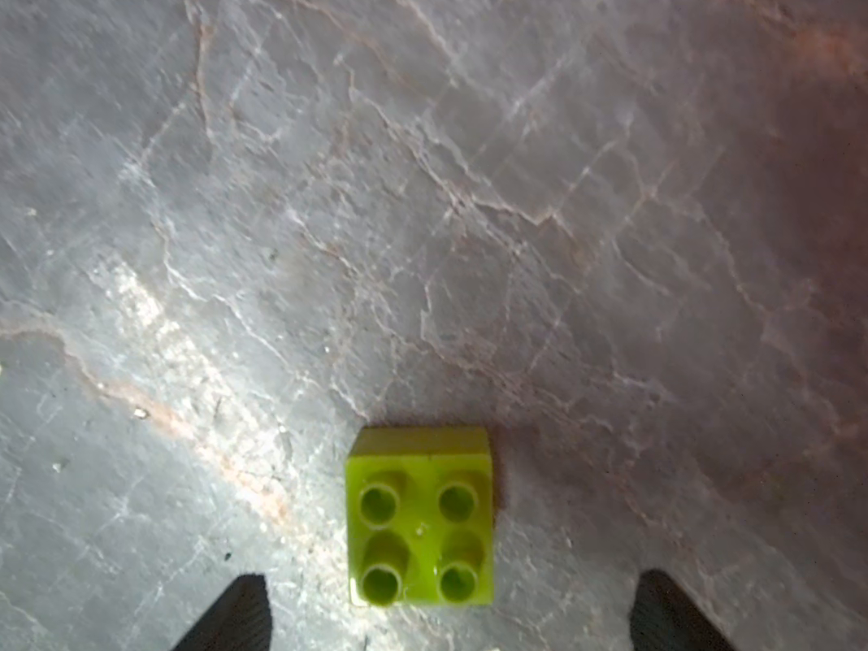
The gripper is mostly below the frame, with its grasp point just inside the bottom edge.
For the TCP to reach the square lime lego brick at (x=418, y=475), what translation is needed in the TCP frame in centimeters?

Left by 0.7 cm, up by 0.4 cm, forward by 2.7 cm

